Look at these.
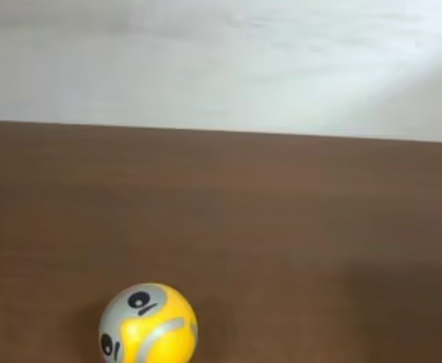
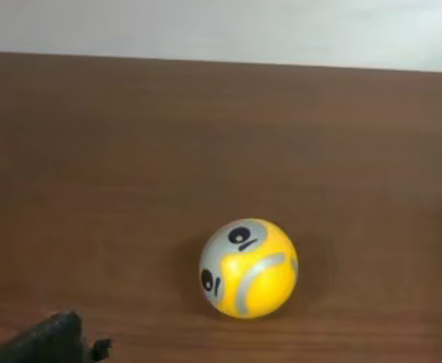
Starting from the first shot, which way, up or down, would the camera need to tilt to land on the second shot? down
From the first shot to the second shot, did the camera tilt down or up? down
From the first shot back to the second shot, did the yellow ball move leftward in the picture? no
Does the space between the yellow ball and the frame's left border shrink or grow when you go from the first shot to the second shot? grow
